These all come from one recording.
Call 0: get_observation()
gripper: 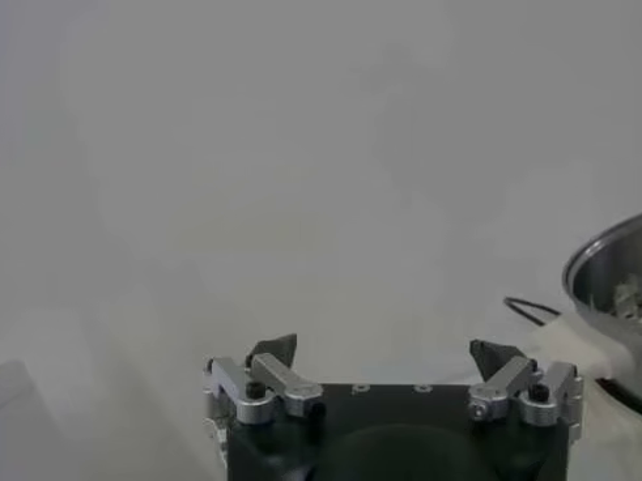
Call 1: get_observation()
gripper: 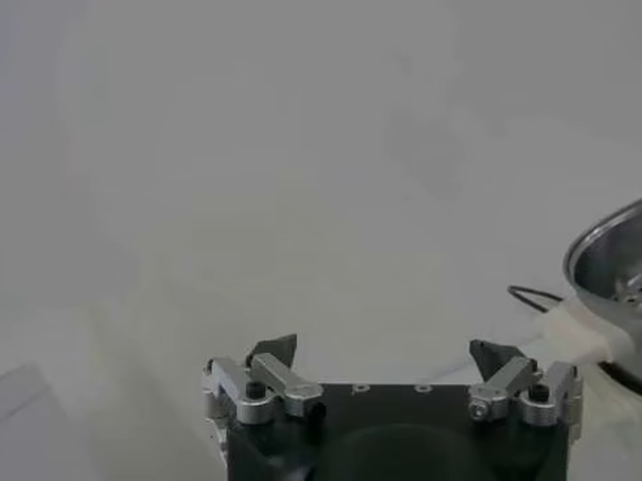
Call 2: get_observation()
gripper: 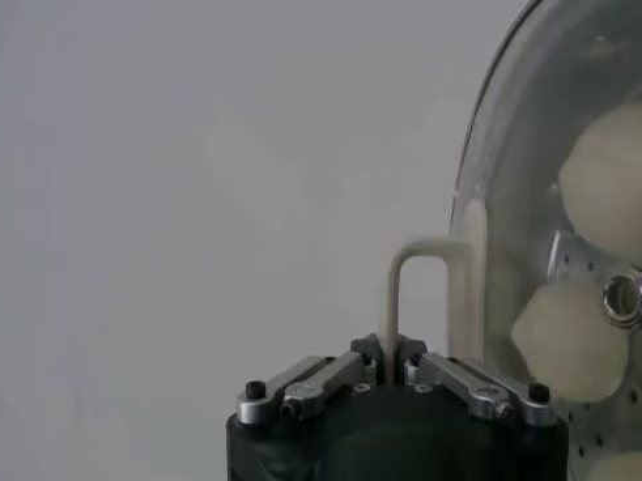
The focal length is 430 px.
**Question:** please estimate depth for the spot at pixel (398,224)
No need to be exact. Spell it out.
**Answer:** Five hundred fifteen millimetres

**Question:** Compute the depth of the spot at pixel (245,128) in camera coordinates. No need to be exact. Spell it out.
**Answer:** Five hundred eleven millimetres

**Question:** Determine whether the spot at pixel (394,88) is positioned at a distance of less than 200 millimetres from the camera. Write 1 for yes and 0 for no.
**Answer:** 0

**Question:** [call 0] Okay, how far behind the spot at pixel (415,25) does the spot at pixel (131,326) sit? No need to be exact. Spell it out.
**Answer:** One hundred thirty-four millimetres

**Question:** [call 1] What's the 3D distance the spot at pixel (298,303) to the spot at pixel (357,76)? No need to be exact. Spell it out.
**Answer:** Three hundred sixty-one millimetres

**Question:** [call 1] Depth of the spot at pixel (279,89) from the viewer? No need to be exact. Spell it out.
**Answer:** Six hundred forty-three millimetres

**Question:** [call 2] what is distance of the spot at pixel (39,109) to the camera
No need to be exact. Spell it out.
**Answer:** Five hundred nineteen millimetres

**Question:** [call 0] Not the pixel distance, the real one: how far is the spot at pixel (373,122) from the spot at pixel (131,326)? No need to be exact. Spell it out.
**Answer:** Five hundred eight millimetres

